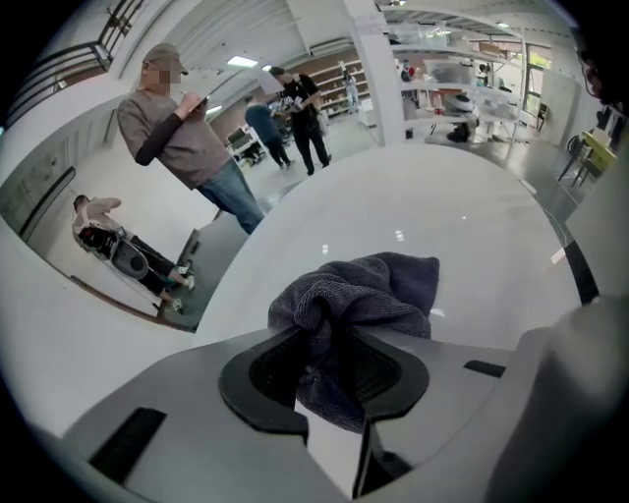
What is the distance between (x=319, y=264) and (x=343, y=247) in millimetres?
31

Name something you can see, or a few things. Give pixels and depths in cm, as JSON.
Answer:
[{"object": "bunched dark grey terry cloth", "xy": [363, 291], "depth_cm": 9.3}]

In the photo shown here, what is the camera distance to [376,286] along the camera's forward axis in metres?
0.101

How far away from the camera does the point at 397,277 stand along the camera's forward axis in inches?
4.32

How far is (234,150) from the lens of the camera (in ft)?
12.011

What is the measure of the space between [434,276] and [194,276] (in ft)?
8.143

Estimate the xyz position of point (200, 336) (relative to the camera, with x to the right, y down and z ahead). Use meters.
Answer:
(-0.175, 0.128, 0.167)

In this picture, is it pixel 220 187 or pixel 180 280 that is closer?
pixel 220 187

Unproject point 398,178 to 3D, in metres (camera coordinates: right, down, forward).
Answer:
(0.110, -0.099, 0.180)

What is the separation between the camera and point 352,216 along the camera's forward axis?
175 millimetres

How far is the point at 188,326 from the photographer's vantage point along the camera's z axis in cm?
126.1

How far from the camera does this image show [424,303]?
0.338 feet

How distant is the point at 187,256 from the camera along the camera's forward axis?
213.1 centimetres

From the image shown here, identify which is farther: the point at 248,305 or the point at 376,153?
the point at 376,153

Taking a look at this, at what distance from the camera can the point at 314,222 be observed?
0.193 metres

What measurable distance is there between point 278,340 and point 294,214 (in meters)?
0.180

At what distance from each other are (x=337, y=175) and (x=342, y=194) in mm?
54

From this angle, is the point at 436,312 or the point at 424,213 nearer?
the point at 436,312
